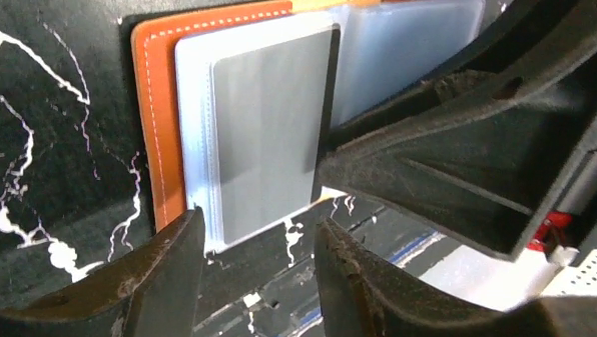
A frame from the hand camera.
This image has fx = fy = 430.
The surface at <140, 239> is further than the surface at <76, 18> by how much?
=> Approximately 5.6 centimetres.
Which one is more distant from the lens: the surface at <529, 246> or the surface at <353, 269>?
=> The surface at <529, 246>.
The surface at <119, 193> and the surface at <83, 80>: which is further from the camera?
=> The surface at <119, 193>.
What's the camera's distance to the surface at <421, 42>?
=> Approximately 18.9 centimetres.
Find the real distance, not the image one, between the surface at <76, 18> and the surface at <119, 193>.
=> Approximately 6.3 centimetres.
